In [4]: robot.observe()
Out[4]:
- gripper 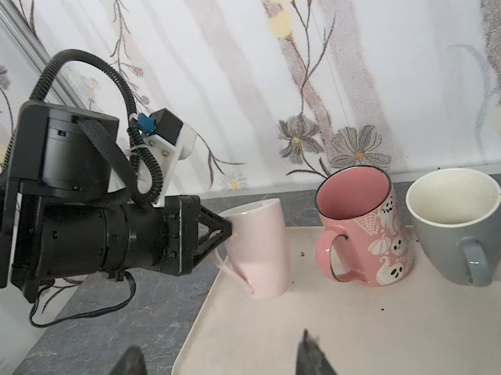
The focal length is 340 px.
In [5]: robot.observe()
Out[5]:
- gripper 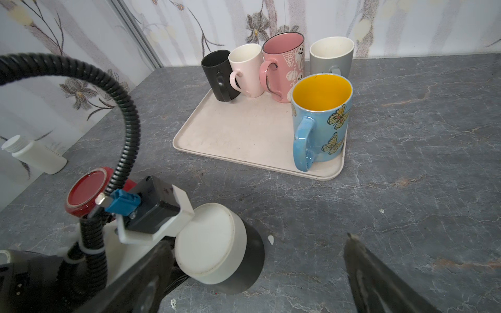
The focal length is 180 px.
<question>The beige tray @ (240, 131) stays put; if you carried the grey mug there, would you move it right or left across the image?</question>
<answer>Left</answer>
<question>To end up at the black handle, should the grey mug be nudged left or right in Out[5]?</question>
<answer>Left</answer>
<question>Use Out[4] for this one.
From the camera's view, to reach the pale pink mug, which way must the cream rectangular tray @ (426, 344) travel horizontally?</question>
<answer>Left</answer>
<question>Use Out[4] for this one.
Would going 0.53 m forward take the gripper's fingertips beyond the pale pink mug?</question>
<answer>Yes</answer>
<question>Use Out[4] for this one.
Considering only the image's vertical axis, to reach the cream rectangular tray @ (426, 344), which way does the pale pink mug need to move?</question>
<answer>Down</answer>
